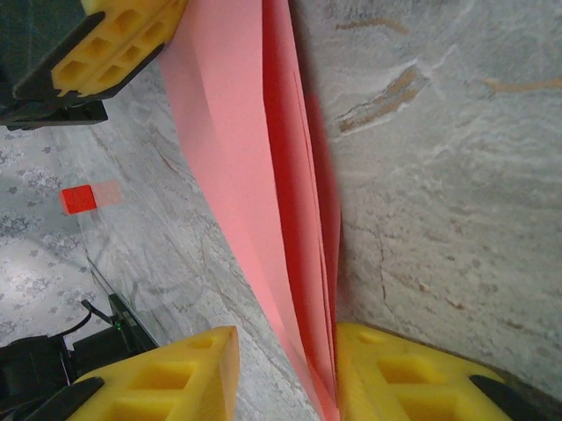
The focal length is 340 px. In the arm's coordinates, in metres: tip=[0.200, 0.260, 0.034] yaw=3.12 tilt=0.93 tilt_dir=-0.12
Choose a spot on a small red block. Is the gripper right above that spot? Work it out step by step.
Small red block: at (76, 199)
Going straight down, the gripper lands at: (306, 329)
Error right in the image: about -0.382 m
Error up in the image: about -0.056 m (as if seen from straight overhead; perspective puts the point's pixel above the landing spot)
Image right, in the arm's axes = (cos(yaw), sin(yaw)) = (cos(3.12), sin(3.12)) = (-1.000, 0.022)
Image up, in the arm's axes = (-sin(yaw), cos(yaw)) = (-0.022, -1.000)
Move = error right * image right + error up * image up = -0.382 * (-1.000, 0.022) + (-0.056) * (-0.022, -1.000) = (0.383, 0.048) m
New position = tip + move = (0.200, 0.260) + (0.383, 0.048) = (0.583, 0.308) m
Length of the move = sqrt(0.383^2 + 0.048^2) = 0.386 m
Lined up (within 0.02 m)? 0.386 >= 0.02, so no
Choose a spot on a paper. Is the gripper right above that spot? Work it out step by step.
Paper: at (229, 63)
Going straight down, the gripper lands at: (306, 329)
Error right in the image: about -0.040 m
Error up in the image: about 0.072 m
Image right, in the arm's axes = (cos(yaw), sin(yaw)) = (cos(3.12), sin(3.12)) = (-1.000, 0.022)
Image up, in the arm's axes = (-sin(yaw), cos(yaw)) = (-0.022, -1.000)
Move = error right * image right + error up * image up = -0.040 * (-1.000, 0.022) + 0.072 * (-0.022, -1.000) = (0.038, -0.073) m
New position = tip + move = (0.200, 0.260) + (0.038, -0.073) = (0.238, 0.187) m
Length of the move = sqrt(0.038^2 + (-0.073)^2) = 0.082 m
Lined up (within 0.02 m)? 0.082 >= 0.02, so no
